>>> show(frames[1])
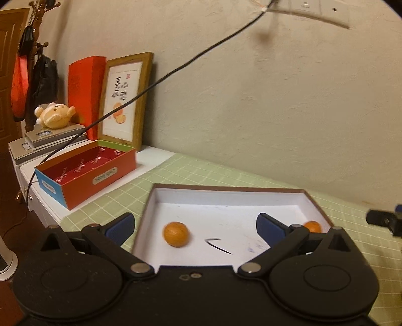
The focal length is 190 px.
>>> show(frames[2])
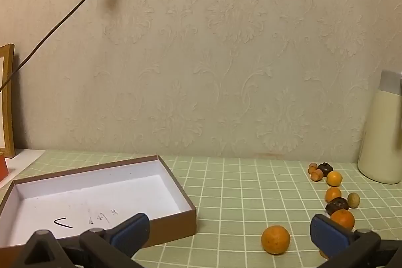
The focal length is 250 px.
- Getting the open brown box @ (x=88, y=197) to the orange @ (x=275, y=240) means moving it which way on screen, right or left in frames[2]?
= right
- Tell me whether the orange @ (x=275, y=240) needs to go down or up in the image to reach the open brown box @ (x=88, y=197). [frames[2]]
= up
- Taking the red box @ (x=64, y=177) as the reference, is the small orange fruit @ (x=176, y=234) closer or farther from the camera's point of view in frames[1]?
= closer
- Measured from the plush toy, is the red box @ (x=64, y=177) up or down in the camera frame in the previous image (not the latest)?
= down
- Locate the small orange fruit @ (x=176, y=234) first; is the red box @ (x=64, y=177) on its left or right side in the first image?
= left
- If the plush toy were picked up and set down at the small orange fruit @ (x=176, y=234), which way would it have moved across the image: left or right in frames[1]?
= right
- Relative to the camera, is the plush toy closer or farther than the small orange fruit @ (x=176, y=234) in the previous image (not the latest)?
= farther
